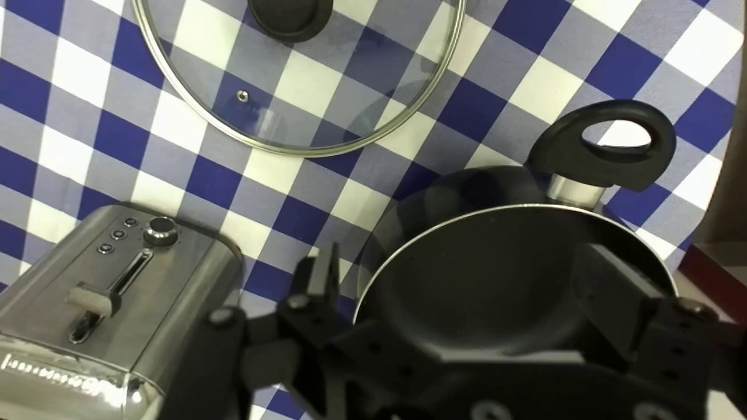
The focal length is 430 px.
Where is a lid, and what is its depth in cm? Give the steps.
Location: (307, 74)
Opposite edges: (166, 78), (439, 78)
Size in pixels = 439 - 166 = 273 px
Real size: about 22.8 cm
Depth = focal length * real size / size in pixels = 430 * 22.8 / 273 = 35.9 cm
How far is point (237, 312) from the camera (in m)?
0.11
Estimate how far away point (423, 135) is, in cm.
38.3
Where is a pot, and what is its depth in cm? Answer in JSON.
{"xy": [468, 257], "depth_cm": 43.2}
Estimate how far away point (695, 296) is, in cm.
111.5
